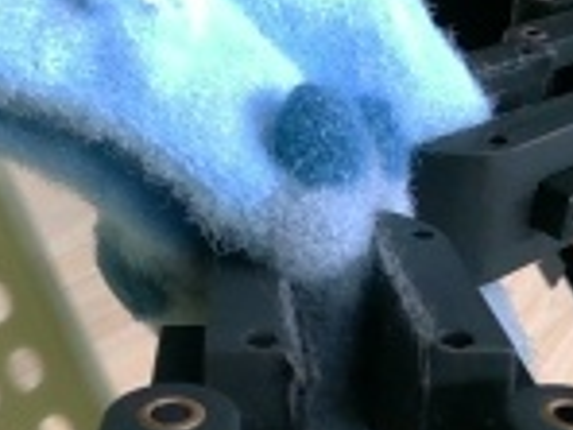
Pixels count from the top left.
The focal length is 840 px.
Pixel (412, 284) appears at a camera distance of 77mm.
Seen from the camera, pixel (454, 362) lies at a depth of 65mm.
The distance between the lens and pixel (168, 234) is 87mm.
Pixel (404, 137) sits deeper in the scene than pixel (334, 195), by 42mm.
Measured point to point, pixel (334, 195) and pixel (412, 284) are 15mm apart.
